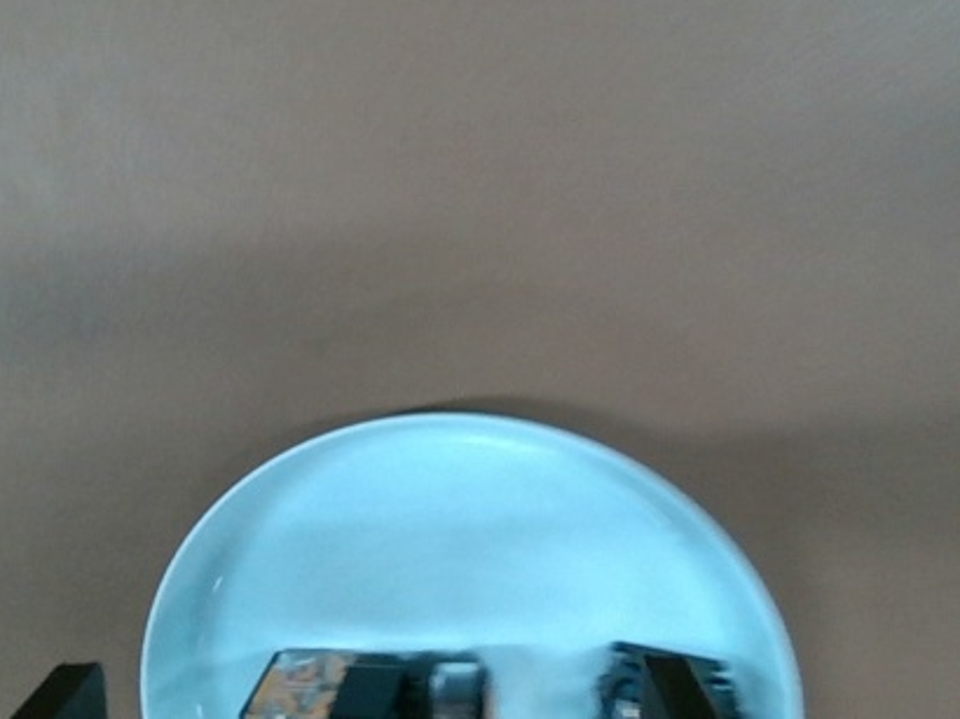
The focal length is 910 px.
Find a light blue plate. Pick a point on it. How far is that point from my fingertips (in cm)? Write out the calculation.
Where the fingertips would meet: pixel (378, 679), depth ≈ 16.4 cm
Light blue plate: pixel (513, 542), depth ≈ 25.7 cm
Forward = object depth - fingertip depth = 25.7 - 16.4 = 9.3 cm
Right of the fingertips ≈ 3.2 cm
Down from the fingertips ≈ -0.4 cm
Total distance = √(forward² + right² + down²) = √(9.3² + 3.2² + (-0.4)²) = 9.8 cm
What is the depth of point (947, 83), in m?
0.219
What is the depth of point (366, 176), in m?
0.242
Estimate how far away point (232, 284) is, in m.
0.253
